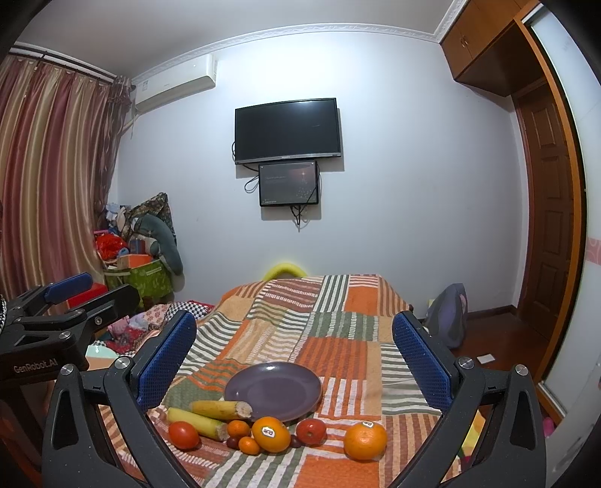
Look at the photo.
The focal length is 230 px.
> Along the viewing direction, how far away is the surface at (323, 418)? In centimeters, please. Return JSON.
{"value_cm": 32.1}
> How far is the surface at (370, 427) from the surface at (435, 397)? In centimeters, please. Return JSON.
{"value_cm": 27.8}
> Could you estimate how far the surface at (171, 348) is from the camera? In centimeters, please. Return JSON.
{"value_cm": 8.5}
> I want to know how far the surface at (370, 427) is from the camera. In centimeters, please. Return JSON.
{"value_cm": 25.0}
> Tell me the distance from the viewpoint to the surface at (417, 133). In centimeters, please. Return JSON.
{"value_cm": 132.6}
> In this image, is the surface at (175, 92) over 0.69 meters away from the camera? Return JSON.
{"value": true}
